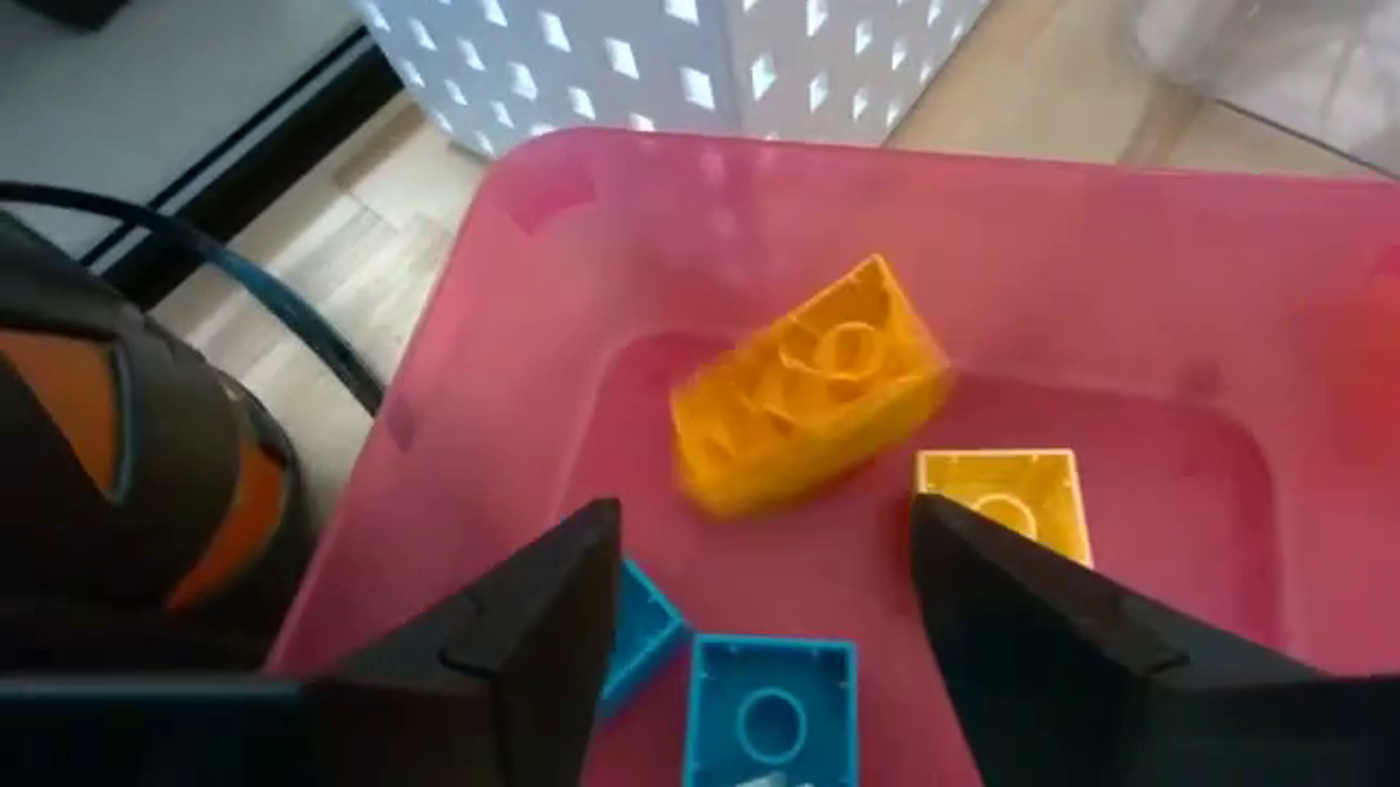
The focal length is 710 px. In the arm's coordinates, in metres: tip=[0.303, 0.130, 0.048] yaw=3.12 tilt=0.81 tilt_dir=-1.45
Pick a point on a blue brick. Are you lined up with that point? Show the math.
Blue brick: pixel (771, 722)
Going straight down, the gripper lands at: (792, 598)
Error right in the image ≈ -0.004 m
Error up in the image ≈ -0.027 m
Image right, in the arm's axes = (cos(yaw), sin(yaw)) = (cos(3.12), sin(3.12)) = (-1.000, 0.022)
Image up, in the arm's axes = (-sin(yaw), cos(yaw)) = (-0.022, -1.000)
Move = error right × image right + error up × image up = -0.004 × (-1.000, 0.022) + (-0.027) × (-0.022, -1.000) = (0.005, 0.027) m
Target = tip + move = (0.303, 0.130) + (0.005, 0.027) = (0.308, 0.157) m
Distance to move = √(0.005² + 0.027²) = 0.027 m
Lined up (within 0.02 m)? 0.027 ≥ 0.02, so no
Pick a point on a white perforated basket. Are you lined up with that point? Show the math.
White perforated basket: pixel (779, 68)
Going straight down, the gripper lands at: (792, 598)
Error right in the image ≈ 0.006 m
Error up in the image ≈ 0.096 m
Image right, in the arm's axes = (cos(yaw), sin(yaw)) = (cos(3.12), sin(3.12)) = (-1.000, 0.022)
Image up, in the arm's axes = (-sin(yaw), cos(yaw)) = (-0.022, -1.000)
Move = error right × image right + error up × image up = 0.006 × (-1.000, 0.022) + 0.096 × (-0.022, -1.000) = (-0.008, -0.096) m
Target = tip + move = (0.303, 0.130) + (-0.008, -0.096) = (0.295, 0.034) m
Distance to move = √((-0.008)² + (-0.096)²) = 0.096 m
Lined up (within 0.02 m)? 0.096 ≥ 0.02, so no
